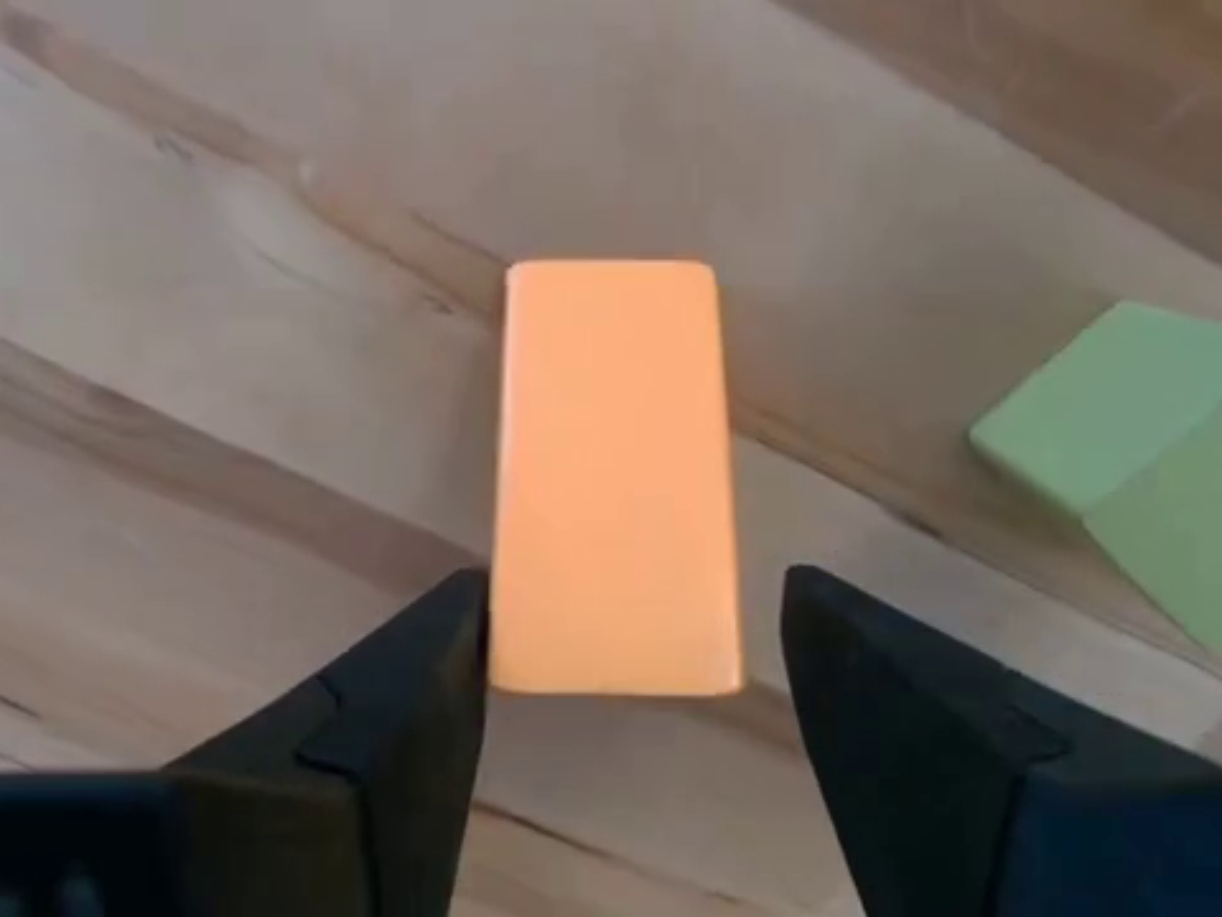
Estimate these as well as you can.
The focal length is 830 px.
### To place the green cube at pixel x=1182, y=431 at the orange block at pixel x=612, y=569, would a person move it down or up in the picture?
down

### The orange block at pixel x=612, y=569 is fixed in place; which horizontal direction should the green cube at pixel x=1182, y=431 be shifted to reach it?
left

### is a 7 cm opening between the fingers too small for the orange block at pixel x=612, y=569?
no

